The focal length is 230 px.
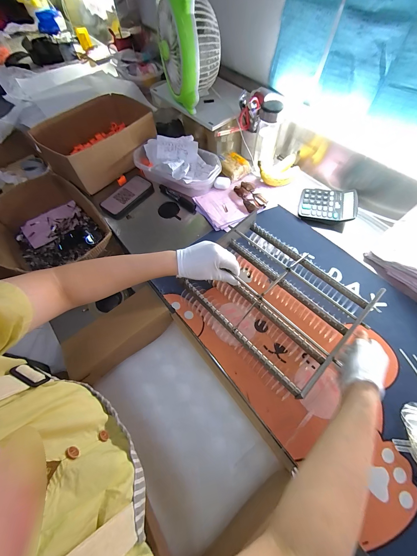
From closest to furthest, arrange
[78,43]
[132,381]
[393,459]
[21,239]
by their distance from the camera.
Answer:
[393,459]
[132,381]
[21,239]
[78,43]

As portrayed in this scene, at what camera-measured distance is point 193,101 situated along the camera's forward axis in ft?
2.093

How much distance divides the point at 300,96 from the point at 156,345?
2.500 feet

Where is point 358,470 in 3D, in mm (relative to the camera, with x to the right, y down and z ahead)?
(173, 223, 264)

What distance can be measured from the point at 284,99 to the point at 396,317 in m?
0.652

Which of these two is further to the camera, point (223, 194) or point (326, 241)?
point (223, 194)

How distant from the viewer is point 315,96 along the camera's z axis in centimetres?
59.1

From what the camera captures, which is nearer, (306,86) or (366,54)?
(366,54)

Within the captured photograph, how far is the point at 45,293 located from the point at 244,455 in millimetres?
456

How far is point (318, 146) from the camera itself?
73.4 centimetres

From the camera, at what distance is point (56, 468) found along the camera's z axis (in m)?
0.215

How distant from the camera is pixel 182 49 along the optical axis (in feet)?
1.998

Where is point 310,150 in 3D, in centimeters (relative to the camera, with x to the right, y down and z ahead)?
(32.0, -40.0, 71.7)

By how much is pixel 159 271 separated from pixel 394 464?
523 mm

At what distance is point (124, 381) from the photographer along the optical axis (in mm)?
540

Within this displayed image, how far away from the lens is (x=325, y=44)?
1.705 ft

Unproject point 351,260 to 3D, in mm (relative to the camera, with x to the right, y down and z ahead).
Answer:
(361, -44, 578)

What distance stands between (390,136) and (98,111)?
0.860m

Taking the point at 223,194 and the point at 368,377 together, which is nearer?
the point at 368,377

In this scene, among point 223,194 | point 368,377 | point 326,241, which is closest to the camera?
point 368,377

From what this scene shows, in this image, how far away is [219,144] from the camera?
785 millimetres

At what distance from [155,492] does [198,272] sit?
0.425 meters

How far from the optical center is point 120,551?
19.7cm
